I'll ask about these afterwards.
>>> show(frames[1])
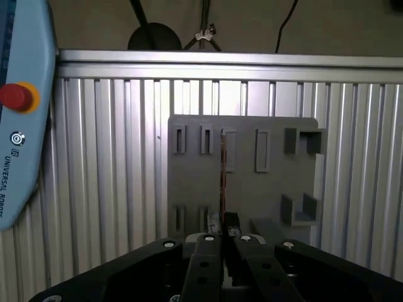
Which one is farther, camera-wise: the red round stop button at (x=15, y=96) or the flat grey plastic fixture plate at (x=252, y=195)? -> The flat grey plastic fixture plate sits farther back.
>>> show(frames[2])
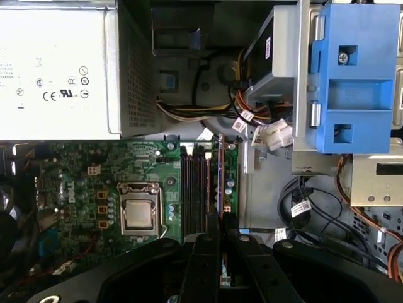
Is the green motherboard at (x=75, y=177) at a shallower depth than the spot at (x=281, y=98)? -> No
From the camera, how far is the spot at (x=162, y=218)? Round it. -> 31 cm, roughly.
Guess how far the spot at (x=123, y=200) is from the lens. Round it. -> I'd say 30 cm.
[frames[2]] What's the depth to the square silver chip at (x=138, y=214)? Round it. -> Maybe 30 cm.
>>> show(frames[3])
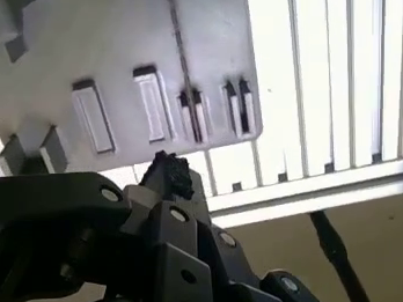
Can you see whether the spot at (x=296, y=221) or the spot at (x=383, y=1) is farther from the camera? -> It would be the spot at (x=296, y=221).
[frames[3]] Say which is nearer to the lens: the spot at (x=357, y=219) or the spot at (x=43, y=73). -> The spot at (x=43, y=73) is nearer the lens.
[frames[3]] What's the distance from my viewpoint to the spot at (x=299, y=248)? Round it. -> 141 cm.
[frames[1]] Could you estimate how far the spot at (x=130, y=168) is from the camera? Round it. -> That's 34 cm.
